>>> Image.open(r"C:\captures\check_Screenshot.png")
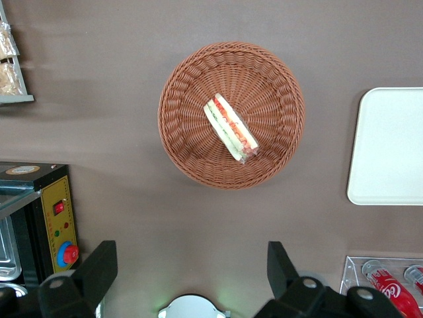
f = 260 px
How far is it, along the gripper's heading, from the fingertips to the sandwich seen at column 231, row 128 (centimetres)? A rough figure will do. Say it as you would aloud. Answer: thirty-three centimetres
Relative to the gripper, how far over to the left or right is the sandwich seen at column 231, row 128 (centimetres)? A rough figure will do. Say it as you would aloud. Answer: right five centimetres
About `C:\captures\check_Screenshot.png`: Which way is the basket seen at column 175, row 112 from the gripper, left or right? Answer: left
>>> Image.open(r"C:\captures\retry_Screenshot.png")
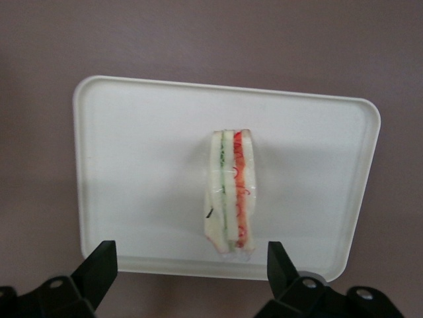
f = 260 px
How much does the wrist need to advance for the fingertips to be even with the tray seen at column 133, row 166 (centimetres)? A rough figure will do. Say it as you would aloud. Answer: eighteen centimetres
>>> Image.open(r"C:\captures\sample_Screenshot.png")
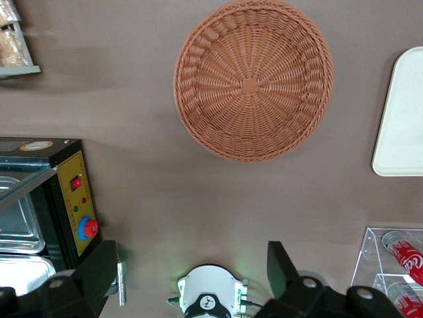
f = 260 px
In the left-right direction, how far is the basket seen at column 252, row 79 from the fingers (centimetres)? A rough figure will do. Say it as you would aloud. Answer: right nine centimetres
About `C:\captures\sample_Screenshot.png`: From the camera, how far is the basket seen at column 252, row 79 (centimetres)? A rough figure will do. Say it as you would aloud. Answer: fifty-one centimetres
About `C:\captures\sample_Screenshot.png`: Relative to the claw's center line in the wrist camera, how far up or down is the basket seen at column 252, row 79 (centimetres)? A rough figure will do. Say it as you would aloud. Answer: up sixteen centimetres
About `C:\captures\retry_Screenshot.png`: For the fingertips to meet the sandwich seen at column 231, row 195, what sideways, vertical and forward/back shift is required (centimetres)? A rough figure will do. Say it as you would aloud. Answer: right three centimetres, up zero centimetres, forward eleven centimetres
